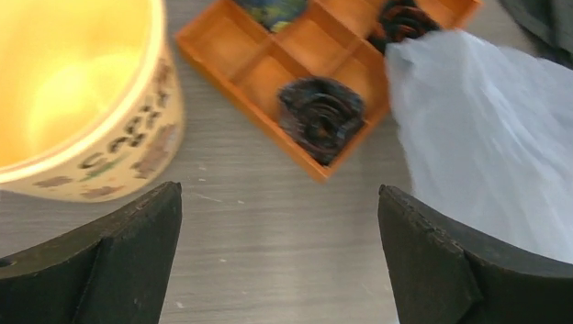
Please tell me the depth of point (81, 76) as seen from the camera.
51 cm
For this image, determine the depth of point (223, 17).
54 cm
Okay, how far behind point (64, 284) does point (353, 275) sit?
42 cm
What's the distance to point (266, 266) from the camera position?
49 cm
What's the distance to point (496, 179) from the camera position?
32 cm
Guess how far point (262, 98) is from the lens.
53 cm
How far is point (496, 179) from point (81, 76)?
50 cm
